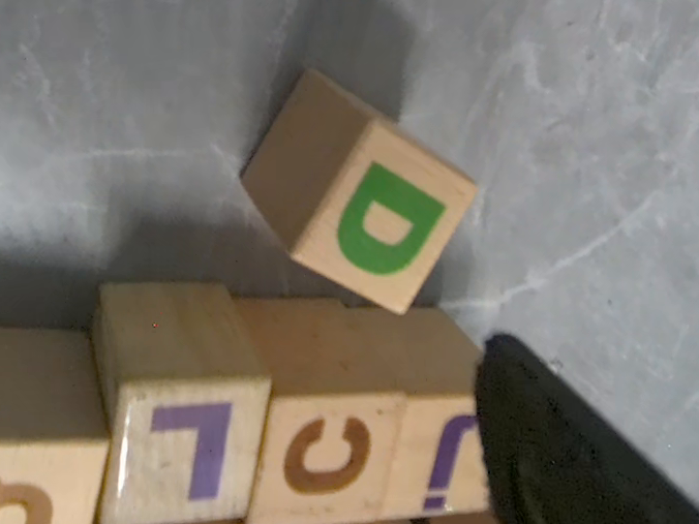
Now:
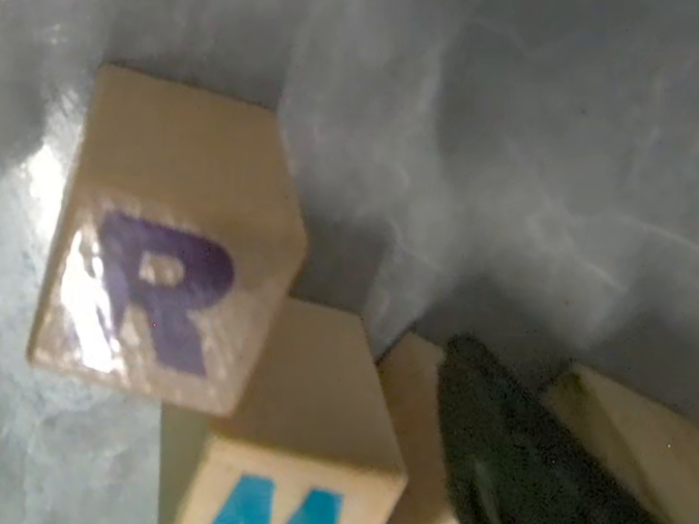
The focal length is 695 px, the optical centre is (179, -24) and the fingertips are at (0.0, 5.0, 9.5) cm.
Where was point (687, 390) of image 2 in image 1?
[206, 258]
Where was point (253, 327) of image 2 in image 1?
out of view
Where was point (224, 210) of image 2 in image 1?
out of view
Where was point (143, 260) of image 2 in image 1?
out of view
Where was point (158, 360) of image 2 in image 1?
out of view
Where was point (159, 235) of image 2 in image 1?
out of view
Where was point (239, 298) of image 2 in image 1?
out of view
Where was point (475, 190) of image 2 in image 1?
out of view
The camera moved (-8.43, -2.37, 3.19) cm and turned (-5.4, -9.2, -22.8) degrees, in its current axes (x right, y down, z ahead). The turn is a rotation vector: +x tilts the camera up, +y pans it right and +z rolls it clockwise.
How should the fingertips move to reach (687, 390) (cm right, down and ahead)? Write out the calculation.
In image 1: (206, 258)
Lens distortion: small
Corrected for the turn = (206, 258) rotated by (5.4, 9.2, 22.8) degrees = (217, 198)
Parallax in x = 217 - 687 = -470 px
Pixels from centre = 217 - 179 = 38 px
Depth = (focal length * move right - pixels from centre * move ahead) / parallax = (695 * (-8.43) - 38 * 3.19) / (-470) = (-5858.85 - 121.22) / (-470) = -5980.07 / (-470) = 12.7 cm
Right of the camera ~ 9.3 cm
Down from the camera ~ 7.1 cm
Offset = (right, down, depth) - fingertips = (9.3, 7.1, 12.7) - (0.0, 5.0, 9.5) = (9.3, 2.1, 3.2) cm
Is that point where the fingertips would close? no
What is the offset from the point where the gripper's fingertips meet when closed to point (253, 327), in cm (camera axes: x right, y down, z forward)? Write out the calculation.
In image 1: out of view, so can't triangulate
Estimated depth ~ 8.8 cm
Right of the camera ~ 0.9 cm
Down from the camera ~ 4.2 cm
Offset = (right, down, depth) - fingertips = (0.9, 4.2, 8.8) - (0.0, 5.0, 9.5) = (0.9, -0.8, -0.7) cm
Is that point where the fingertips would close? maybe
